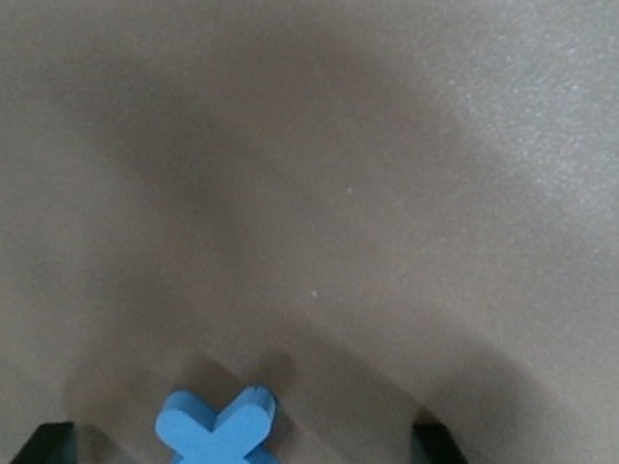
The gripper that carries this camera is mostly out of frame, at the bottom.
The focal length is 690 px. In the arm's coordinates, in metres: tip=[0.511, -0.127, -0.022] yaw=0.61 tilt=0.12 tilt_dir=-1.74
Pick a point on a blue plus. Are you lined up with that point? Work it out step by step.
Blue plus: at (219, 448)
Where the gripper would land: (242, 443)
Error right in the picture ~ -0.001 m
Error up in the picture ~ 0.012 m
Picture right, in the arm's axes = (cos(yaw), sin(yaw)) = (cos(0.61), sin(0.61)) = (0.820, 0.573)
Picture up, in the arm's axes = (-sin(yaw), cos(yaw)) = (-0.573, 0.820)
Move = error right * picture right + error up * picture up = -0.001 * (0.820, 0.573) + 0.012 * (-0.573, 0.820) = (-0.008, 0.009) m
Goal = tip + move = (0.511, -0.127) + (-0.008, 0.009) = (0.503, -0.118) m
Distance to move = sqrt((-0.008)**2 + 0.009**2) = 0.012 m
Lined up (within 0.02 m)? 0.012 < 0.02, so yes
